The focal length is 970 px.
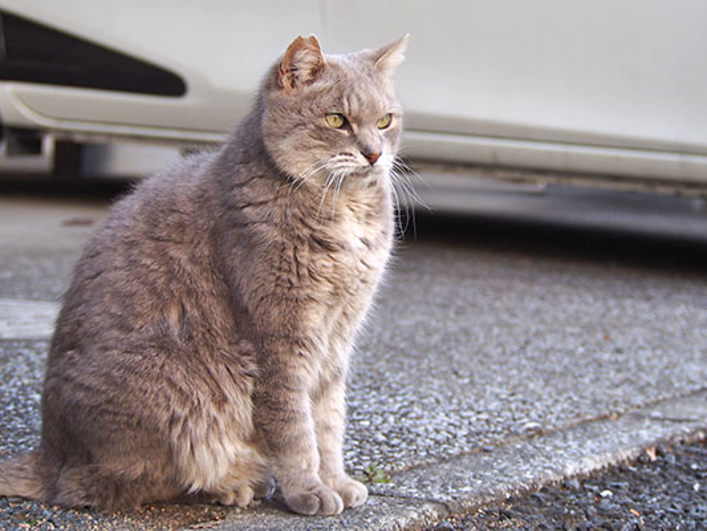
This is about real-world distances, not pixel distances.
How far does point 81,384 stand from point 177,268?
0.34m

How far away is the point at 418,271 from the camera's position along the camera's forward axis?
16.7 feet

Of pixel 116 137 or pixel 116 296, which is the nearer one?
pixel 116 296

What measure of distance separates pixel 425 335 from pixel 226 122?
223 centimetres

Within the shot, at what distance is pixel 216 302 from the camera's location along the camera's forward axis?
223 cm

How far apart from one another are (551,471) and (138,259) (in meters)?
1.18

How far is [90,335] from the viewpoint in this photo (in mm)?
2201

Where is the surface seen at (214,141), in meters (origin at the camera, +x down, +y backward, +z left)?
(-0.72, -5.60, 0.81)

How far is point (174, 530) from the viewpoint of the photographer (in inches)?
81.0

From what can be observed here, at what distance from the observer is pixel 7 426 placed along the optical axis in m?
2.59

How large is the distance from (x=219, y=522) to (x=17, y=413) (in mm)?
869

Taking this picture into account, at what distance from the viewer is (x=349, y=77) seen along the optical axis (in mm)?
2453

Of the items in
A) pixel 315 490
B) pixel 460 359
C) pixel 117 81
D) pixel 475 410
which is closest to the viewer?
pixel 315 490

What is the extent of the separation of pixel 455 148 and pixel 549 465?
2.94m

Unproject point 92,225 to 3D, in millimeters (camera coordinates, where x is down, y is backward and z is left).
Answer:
(-246, -5849, 1589)

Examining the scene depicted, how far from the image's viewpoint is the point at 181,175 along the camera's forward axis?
2.47 metres

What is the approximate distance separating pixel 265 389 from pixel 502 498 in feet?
2.14

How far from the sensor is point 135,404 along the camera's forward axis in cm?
213

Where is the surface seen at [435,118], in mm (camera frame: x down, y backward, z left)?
(-782, -5165, -439)

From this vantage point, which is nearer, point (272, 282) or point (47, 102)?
point (272, 282)

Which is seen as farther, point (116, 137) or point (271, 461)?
point (116, 137)

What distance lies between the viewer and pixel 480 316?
13.7 ft

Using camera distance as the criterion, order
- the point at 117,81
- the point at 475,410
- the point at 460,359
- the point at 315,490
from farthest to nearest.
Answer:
the point at 117,81 → the point at 460,359 → the point at 475,410 → the point at 315,490
